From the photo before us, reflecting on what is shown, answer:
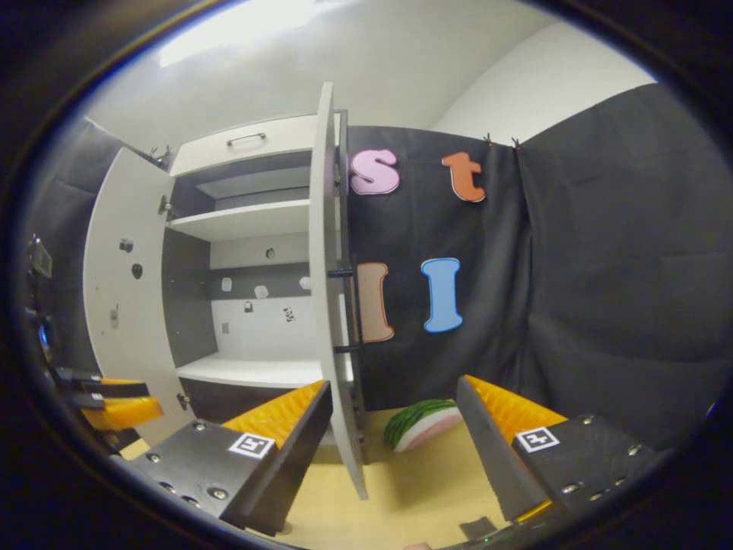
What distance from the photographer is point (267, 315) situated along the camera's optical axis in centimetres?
76.9

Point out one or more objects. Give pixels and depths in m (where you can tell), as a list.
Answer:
- table (420, 489)
- watermelon-slice toy (424, 424): 0.594 m

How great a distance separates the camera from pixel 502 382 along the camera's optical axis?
0.91 meters

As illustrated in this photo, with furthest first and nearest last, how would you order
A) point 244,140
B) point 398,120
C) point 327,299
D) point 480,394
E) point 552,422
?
point 398,120
point 244,140
point 327,299
point 480,394
point 552,422

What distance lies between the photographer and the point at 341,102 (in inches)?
60.58

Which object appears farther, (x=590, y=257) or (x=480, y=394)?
(x=590, y=257)

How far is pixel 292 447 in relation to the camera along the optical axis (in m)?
0.07

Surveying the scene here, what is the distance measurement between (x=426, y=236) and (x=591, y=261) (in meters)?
0.65

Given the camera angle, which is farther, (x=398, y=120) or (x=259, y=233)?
(x=398, y=120)

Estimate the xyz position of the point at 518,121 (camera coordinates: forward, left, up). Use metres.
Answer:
(0.901, -0.800, 0.978)

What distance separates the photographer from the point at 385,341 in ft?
2.88

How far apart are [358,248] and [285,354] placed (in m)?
0.49

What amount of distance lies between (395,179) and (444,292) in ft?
1.74

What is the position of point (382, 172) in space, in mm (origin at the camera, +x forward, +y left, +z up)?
(872, -53, 451)

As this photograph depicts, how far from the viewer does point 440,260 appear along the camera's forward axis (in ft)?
2.93

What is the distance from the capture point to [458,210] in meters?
0.90

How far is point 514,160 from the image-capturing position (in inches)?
36.73

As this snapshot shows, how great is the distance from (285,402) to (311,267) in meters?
0.16
